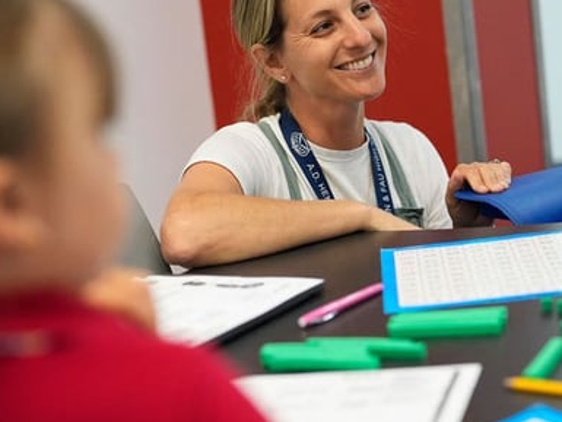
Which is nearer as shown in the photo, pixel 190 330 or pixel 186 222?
pixel 190 330

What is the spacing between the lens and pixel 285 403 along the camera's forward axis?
107 centimetres

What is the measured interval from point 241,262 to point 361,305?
383mm

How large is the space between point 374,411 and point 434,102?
260 centimetres

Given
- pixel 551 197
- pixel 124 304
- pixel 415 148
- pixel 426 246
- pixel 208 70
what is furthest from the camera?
pixel 208 70

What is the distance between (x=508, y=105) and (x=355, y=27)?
55.6 inches

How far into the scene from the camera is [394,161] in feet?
7.41

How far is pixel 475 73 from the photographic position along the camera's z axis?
11.4 feet

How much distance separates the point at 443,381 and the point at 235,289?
0.47 meters

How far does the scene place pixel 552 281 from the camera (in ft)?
4.49

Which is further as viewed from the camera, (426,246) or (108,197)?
(426,246)

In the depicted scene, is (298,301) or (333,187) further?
(333,187)

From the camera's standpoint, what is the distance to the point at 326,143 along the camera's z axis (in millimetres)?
2188

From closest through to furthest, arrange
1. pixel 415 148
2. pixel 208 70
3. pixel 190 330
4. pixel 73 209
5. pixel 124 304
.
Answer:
1. pixel 73 209
2. pixel 124 304
3. pixel 190 330
4. pixel 415 148
5. pixel 208 70

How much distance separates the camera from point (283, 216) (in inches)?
69.4

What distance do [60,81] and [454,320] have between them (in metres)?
0.75

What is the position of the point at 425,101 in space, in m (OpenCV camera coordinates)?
(0.44, -0.33, 3.54)

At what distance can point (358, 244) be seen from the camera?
173cm

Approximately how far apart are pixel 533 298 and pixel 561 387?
0.30 meters

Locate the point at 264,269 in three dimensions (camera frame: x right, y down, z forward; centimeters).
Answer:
(-2, 8, 165)

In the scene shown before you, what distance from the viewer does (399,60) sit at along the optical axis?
3.54 meters

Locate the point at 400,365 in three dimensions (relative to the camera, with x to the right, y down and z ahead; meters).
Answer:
(0.12, 0.15, 1.16)

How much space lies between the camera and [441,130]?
11.6 feet
